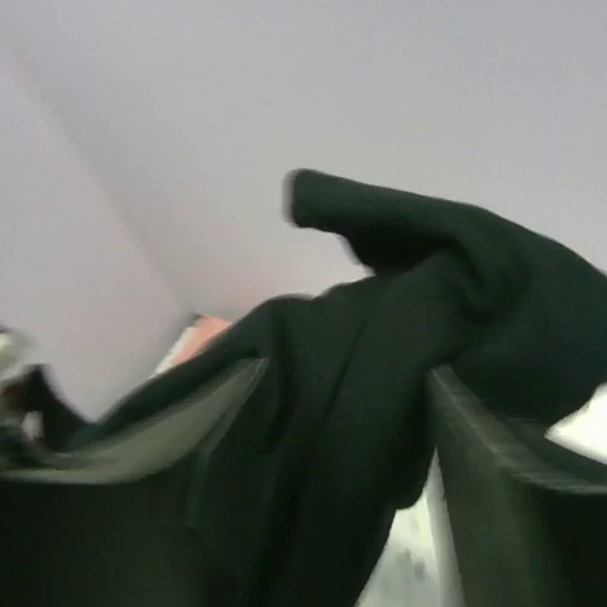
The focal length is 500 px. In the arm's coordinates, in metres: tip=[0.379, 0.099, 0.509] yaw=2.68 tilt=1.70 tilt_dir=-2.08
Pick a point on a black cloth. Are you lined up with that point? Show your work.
Black cloth: at (309, 477)
Going straight down, the gripper lands at: (341, 371)
Error right in the picture: about -0.013 m
Error up in the picture: about -0.029 m
Picture right, in the arm's axes = (cos(yaw), sin(yaw)) = (cos(2.68), sin(2.68)) = (-0.895, 0.445)
Picture up, in the arm's axes = (-sin(yaw), cos(yaw)) = (-0.445, -0.895)
Move = error right * picture right + error up * picture up = -0.013 * (-0.895, 0.445) + (-0.029) * (-0.445, -0.895) = (0.025, 0.020) m
New position = tip + move = (0.379, 0.099) + (0.025, 0.020) = (0.404, 0.119) m
Length of the move = sqrt(0.025^2 + 0.020^2) = 0.032 m
Lined up (within 0.02 m)? 0.032 >= 0.02, so no
